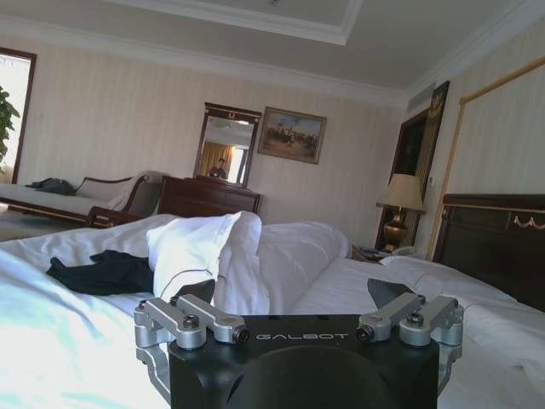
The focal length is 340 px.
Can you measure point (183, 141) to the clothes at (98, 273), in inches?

It comes to 146.3 in.

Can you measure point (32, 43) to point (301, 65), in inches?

It comes to 138.0 in.

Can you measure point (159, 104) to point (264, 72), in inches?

It comes to 55.6 in.

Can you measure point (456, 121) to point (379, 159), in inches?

It comes to 60.4 in.

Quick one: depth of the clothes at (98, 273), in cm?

About 85.3 cm from the camera.

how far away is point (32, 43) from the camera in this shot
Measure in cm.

Somewhere near 433.6 cm.

